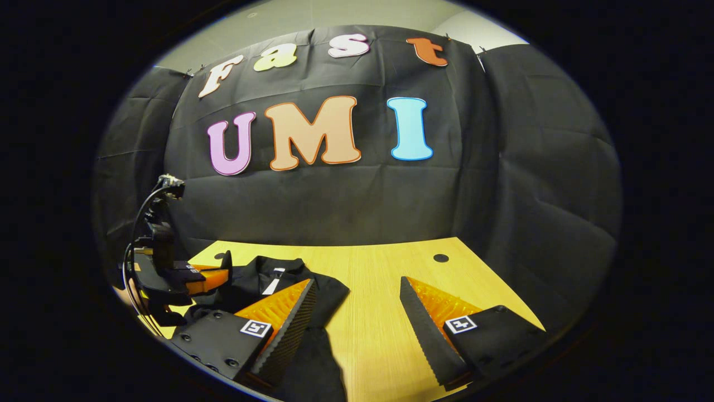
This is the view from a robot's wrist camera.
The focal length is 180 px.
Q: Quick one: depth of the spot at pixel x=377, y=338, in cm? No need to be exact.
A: Approx. 27 cm
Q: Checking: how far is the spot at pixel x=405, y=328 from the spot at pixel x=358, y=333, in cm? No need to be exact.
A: Approx. 9 cm
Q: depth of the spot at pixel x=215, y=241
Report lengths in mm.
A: Approx. 734 mm
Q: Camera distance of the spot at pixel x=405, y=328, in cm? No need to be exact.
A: Approx. 29 cm
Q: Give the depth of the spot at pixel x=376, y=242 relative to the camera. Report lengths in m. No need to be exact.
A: Approx. 0.74 m
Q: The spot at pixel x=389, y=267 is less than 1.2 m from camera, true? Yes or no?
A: Yes
